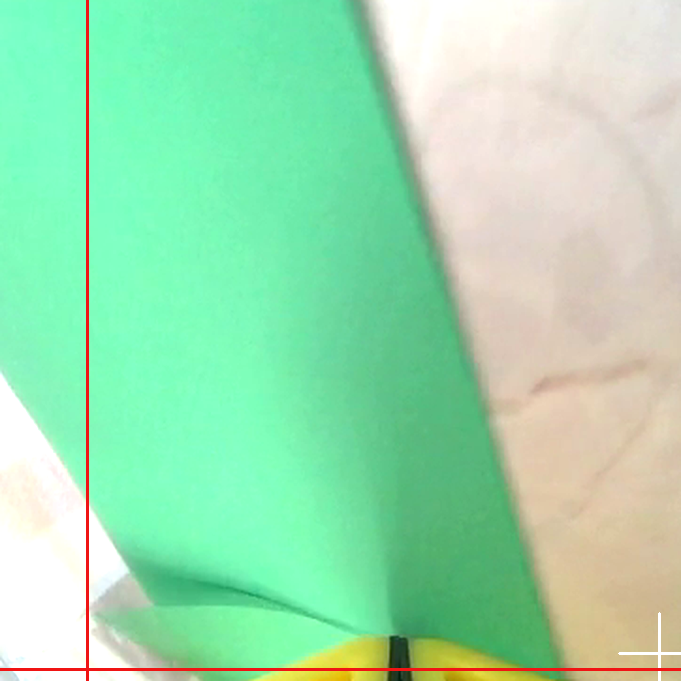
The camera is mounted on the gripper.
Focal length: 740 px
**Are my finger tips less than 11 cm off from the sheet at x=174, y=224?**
Yes.

